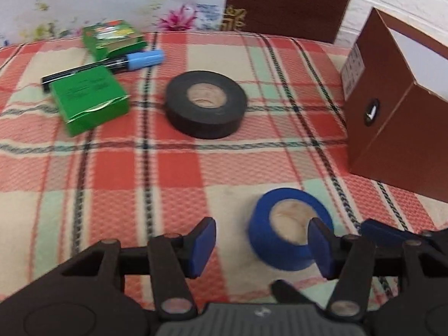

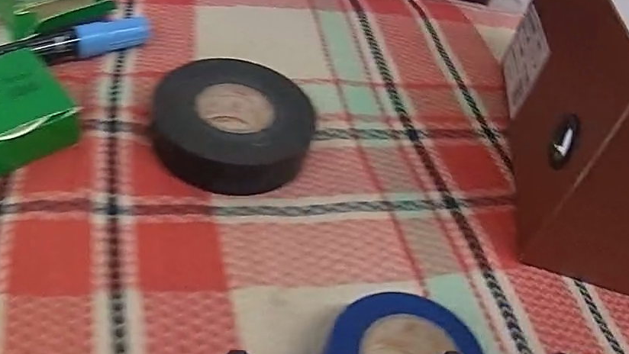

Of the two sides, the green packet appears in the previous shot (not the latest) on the left.
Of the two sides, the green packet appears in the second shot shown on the left.
